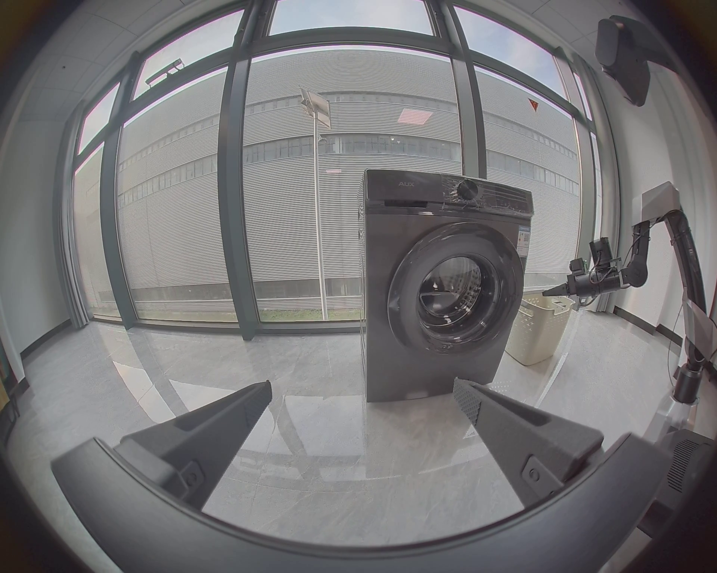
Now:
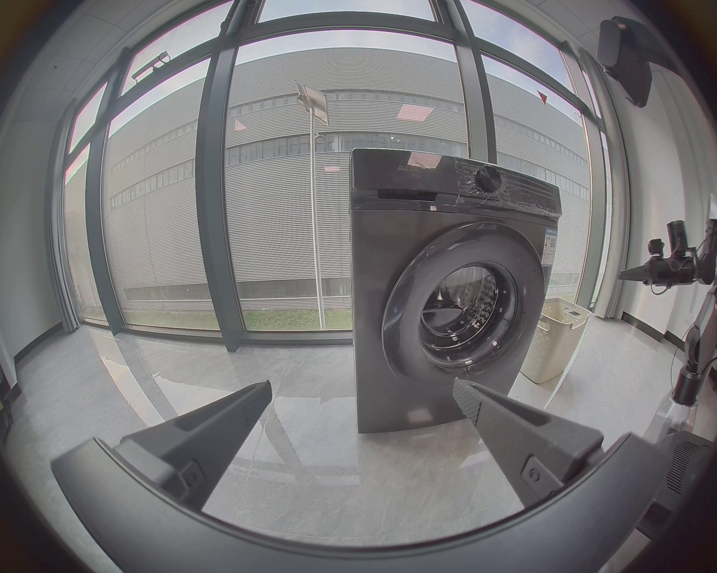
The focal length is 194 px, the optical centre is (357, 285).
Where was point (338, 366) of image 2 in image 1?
[347, 350]
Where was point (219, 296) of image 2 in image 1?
[237, 287]
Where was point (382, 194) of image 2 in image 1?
[387, 203]
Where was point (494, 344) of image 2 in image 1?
[482, 324]
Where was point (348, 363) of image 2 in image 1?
[355, 347]
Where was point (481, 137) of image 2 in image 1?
[474, 145]
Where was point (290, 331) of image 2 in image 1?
[301, 322]
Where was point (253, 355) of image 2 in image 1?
[267, 343]
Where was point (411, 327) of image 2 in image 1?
[410, 308]
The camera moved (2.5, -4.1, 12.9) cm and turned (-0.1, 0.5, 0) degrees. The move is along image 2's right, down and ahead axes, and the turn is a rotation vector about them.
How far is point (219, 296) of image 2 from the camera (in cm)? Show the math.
In image 1: (237, 287)
Lens distortion: too large to triangulate
Estimated depth ~ 91.0 cm
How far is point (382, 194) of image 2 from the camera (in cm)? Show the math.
In image 1: (387, 203)
Lens distortion: small
Corrected for the turn = (387, 203) rotated by (0.1, -0.5, 0) degrees = (385, 203)
Parallax in y = 203 - 194 = 9 px, too small to triangulate
Estimated depth ~ 34.0 cm
